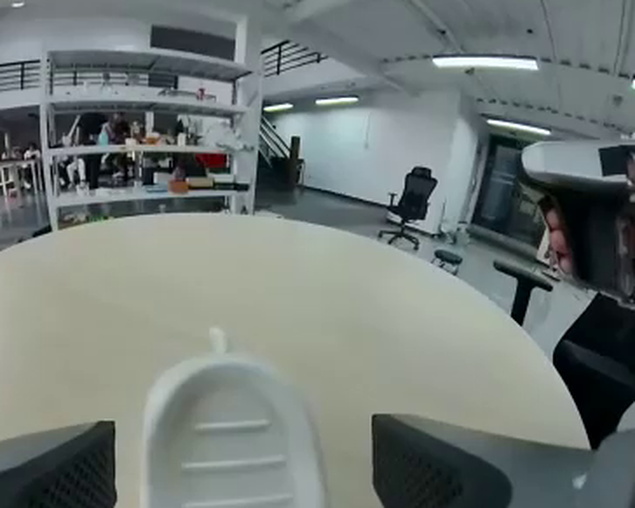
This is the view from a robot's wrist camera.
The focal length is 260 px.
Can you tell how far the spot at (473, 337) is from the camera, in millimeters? Approximately 389 millimeters
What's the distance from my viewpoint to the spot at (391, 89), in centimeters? Approximately 496.8 centimeters
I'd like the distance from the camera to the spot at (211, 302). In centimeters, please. Approximately 34.2 centimeters
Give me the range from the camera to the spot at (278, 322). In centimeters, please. Approximately 33.4 centimeters
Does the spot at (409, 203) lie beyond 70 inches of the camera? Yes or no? Yes
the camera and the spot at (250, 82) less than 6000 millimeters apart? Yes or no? Yes
